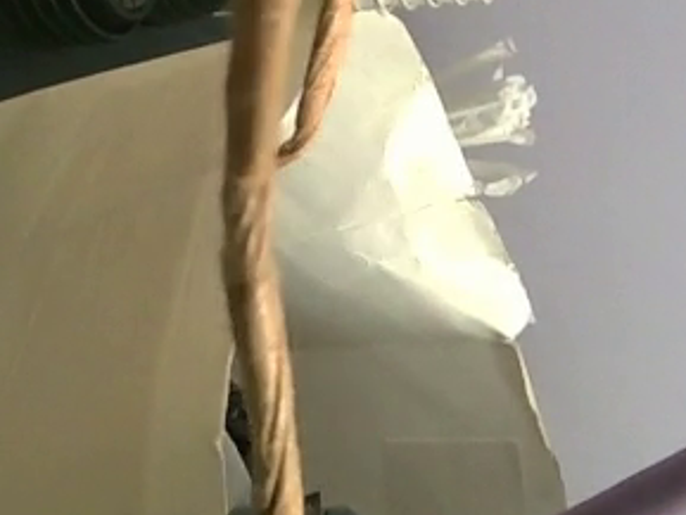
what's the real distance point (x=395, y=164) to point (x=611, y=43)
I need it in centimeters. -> They're about 61.3 cm apart.
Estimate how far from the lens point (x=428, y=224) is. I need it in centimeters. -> It's roughly 22.4 cm from the lens.
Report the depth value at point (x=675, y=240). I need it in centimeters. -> 74.0 cm, roughly.
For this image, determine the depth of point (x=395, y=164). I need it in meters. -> Depth: 0.210 m.
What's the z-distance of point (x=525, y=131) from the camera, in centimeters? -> The depth is 63.2 cm.
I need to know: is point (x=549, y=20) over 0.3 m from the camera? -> yes
